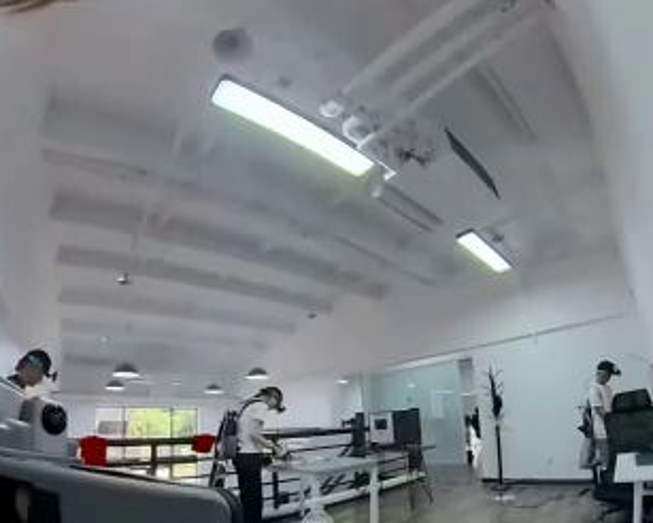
hey which is further back, the point at (158,341) or the point at (347,332)
Answer in a sentence.
The more distant is the point at (347,332).

Estimate the camera's range to the point at (360,243). Answer in a sentence.
That's 4.42 metres.

I need the actual distance from the point at (549,360) to the point at (49,200), not the on-screen one. Tell me briefly.
About 6.58 metres.

Which is at a greater distance from the camera, the point at (49,200) or the point at (398,394)? Answer in a sentence.
I'd go with the point at (398,394).

